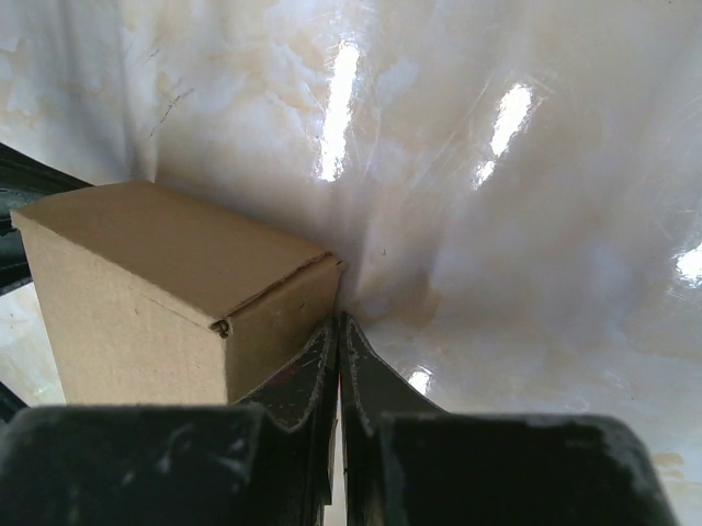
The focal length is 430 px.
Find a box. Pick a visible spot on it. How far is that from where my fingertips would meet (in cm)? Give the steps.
Where the fingertips would meet: pixel (340, 325), depth ≈ 14.9 cm
Box: pixel (177, 300), depth ≈ 10.8 cm
Forward = object depth − fingertip depth = 10.8 − 14.9 = -4.1 cm
Right of the fingertips ≈ -4.0 cm
Down from the fingertips ≈ -1.2 cm
Straight-line distance = √(forward² + right² + down²) = √((-4.1)² + (-4.0)² + (-1.2)²) = 5.9 cm
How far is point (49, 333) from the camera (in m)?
0.157
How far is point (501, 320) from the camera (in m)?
0.122
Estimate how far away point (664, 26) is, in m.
0.083
